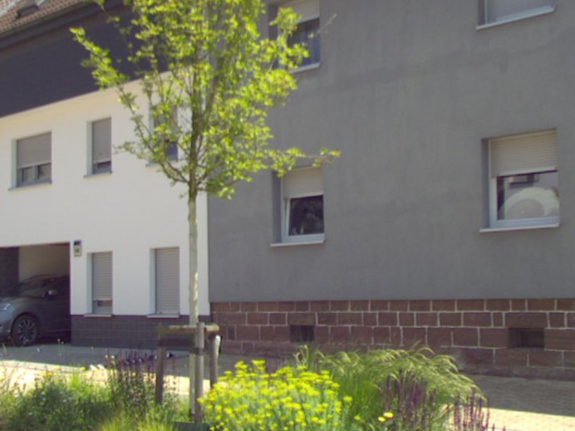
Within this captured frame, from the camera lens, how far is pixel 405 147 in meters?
12.8

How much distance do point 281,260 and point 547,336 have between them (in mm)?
4450

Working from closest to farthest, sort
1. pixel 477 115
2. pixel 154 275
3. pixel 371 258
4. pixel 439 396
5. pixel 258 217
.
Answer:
pixel 439 396 < pixel 477 115 < pixel 371 258 < pixel 258 217 < pixel 154 275

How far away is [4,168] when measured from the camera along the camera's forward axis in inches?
755

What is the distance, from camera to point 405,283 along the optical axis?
12671 millimetres

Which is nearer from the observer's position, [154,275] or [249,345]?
[249,345]

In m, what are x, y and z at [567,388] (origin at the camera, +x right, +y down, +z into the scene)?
(3.47, 2.11, 10.62)

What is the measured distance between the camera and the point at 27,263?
2003 cm

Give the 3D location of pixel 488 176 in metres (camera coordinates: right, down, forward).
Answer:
(2.83, -0.52, 12.16)

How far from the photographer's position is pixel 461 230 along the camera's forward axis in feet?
40.0

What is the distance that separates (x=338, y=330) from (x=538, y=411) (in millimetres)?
4857

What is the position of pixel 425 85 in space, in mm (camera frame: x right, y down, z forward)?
(2006, -1847, 12714)

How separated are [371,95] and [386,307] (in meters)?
3.21

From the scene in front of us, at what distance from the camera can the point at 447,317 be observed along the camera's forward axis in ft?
40.5

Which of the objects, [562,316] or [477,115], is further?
[477,115]

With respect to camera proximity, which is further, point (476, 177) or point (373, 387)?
point (476, 177)

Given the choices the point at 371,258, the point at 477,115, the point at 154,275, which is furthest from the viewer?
the point at 154,275

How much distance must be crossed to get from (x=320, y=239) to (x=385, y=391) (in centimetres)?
742

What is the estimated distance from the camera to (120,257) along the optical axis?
16535 millimetres

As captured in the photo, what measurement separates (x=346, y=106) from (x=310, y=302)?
10.3 feet

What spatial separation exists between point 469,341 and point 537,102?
3.36 m

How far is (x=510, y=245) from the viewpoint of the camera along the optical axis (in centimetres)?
1176

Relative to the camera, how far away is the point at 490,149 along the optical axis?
12291mm
